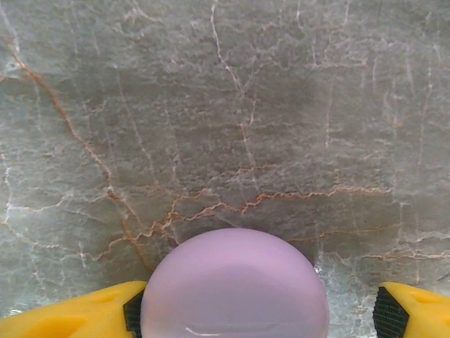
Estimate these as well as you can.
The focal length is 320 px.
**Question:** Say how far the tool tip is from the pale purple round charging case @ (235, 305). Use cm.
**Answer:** 2.0 cm.

